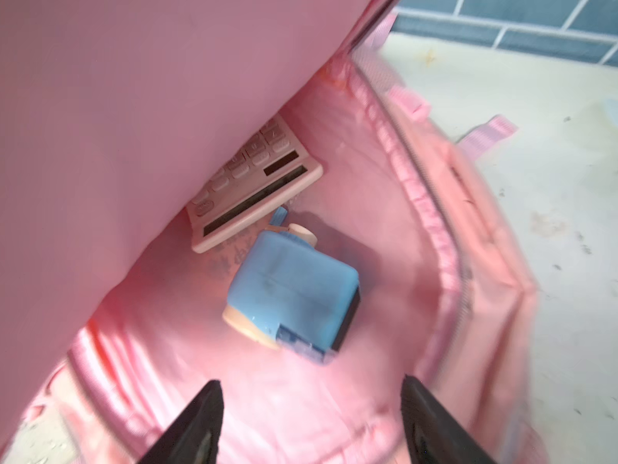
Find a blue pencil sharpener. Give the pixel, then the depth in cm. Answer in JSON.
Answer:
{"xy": [292, 292], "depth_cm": 16.3}

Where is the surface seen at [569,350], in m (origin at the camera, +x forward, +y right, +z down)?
(0.210, 0.213, 0.090)

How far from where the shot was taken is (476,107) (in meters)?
0.312

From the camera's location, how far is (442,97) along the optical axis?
1.055 feet

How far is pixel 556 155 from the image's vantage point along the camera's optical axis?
0.280m

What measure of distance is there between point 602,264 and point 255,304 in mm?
306

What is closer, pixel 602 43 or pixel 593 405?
pixel 593 405

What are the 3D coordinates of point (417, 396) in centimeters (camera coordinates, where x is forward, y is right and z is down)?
(8.0, 3.4, 4.8)

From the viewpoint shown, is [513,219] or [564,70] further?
[564,70]

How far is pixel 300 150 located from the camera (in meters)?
0.222

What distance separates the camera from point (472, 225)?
0.167 meters

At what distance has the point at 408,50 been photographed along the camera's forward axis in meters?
0.356

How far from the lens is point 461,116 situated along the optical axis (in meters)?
0.308

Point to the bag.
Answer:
[379,225]

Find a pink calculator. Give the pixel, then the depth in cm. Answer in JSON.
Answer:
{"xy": [264, 180], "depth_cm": 22.0}

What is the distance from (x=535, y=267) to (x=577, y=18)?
0.297 metres

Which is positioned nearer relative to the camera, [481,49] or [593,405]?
[593,405]

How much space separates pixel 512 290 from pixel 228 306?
0.177 m

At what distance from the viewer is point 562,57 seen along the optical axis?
0.351m

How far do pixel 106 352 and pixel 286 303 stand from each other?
0.441ft
